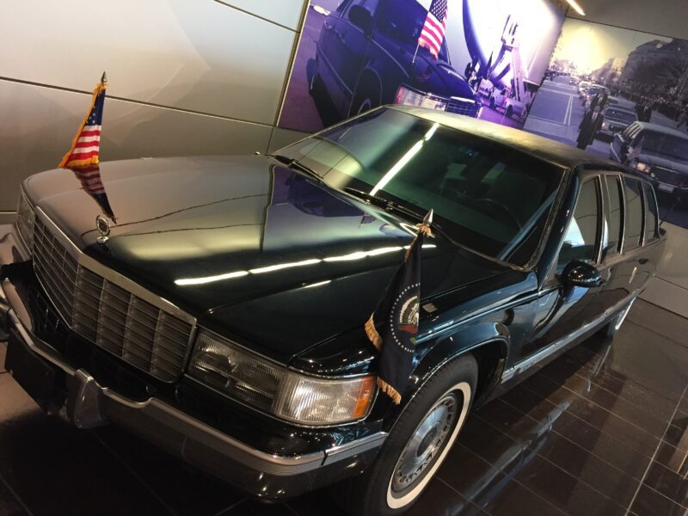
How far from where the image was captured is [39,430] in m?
2.29

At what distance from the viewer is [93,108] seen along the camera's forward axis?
110 inches

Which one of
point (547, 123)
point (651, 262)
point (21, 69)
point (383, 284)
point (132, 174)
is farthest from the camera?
point (547, 123)

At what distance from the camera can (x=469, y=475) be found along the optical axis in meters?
2.84

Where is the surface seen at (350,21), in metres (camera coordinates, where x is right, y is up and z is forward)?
(0.07, 2.43, 6.03)

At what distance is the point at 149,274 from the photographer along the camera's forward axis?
1.79 meters

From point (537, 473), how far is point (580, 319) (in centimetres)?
100

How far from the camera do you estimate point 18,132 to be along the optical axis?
12.3 feet

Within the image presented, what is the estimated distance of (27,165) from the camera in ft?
12.7

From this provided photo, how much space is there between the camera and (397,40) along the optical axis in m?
6.75

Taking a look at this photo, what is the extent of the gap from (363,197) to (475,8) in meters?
6.14

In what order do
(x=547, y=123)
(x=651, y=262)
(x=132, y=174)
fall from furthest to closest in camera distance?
(x=547, y=123) → (x=651, y=262) → (x=132, y=174)

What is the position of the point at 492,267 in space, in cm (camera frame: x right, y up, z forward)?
(63, -4, 252)

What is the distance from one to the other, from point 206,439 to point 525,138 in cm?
250

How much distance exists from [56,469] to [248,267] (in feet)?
3.47

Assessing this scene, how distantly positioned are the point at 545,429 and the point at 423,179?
1.77 m

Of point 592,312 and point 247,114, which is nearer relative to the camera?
point 592,312

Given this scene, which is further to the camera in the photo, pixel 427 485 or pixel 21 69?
pixel 21 69

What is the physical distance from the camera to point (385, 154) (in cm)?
311

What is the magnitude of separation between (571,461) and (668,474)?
2.38 ft

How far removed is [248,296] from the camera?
5.86 ft

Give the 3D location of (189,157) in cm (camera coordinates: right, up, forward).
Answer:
(-78, 51, 299)

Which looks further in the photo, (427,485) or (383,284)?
(427,485)
